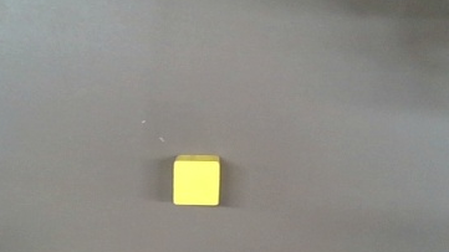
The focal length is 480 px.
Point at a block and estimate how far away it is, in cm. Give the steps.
Location: (197, 181)
Endpoints: (170, 179), (221, 181)
Apparent size = sqrt((221 - 170)^2 + (181 - 179)^2) = 51 px
Physical size: about 5.5 cm
Distance from the camera = focal length * physical size / apparent size = 480 * 5.5 / 51 = 51.8 cm
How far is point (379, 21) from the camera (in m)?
0.539
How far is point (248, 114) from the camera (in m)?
0.565
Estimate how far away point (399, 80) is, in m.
0.549
